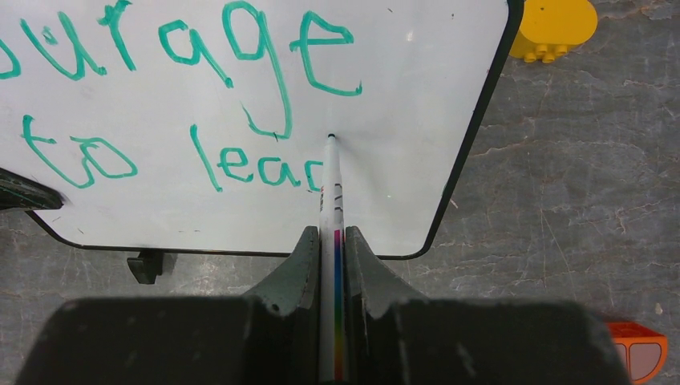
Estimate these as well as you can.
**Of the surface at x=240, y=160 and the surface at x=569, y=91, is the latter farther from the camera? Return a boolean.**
true

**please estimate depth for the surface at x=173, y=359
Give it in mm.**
30 millimeters

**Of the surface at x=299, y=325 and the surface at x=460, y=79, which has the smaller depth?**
the surface at x=299, y=325

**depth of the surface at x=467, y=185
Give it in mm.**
304 millimeters

